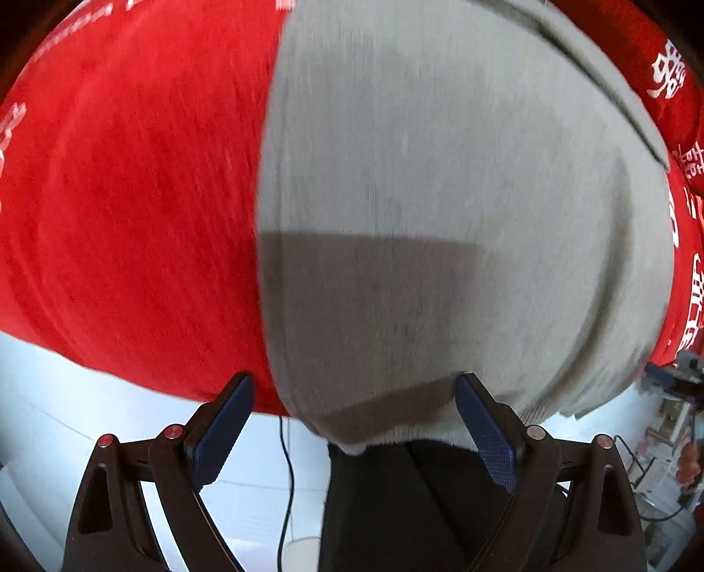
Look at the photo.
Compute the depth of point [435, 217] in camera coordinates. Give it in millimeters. 83
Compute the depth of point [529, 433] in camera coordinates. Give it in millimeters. 65
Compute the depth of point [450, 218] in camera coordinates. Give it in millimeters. 83
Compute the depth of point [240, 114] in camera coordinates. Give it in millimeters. 71
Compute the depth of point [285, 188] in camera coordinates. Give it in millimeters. 76
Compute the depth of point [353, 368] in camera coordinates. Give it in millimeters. 109
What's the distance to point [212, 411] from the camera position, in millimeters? 80
